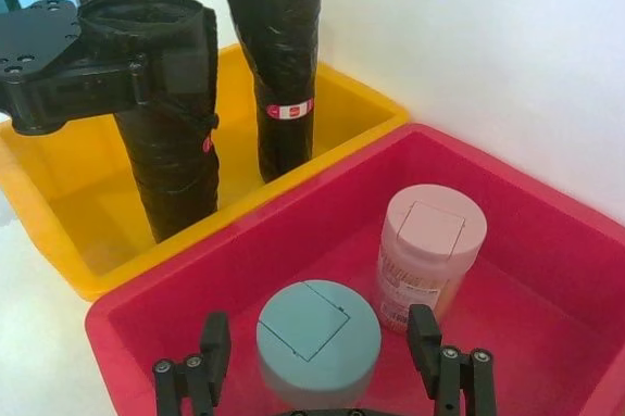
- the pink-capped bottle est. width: 4.4 cm
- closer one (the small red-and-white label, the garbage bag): The garbage bag
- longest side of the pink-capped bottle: 8.7 cm
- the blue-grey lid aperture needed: 4.7 cm
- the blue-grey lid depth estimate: 15.5 cm
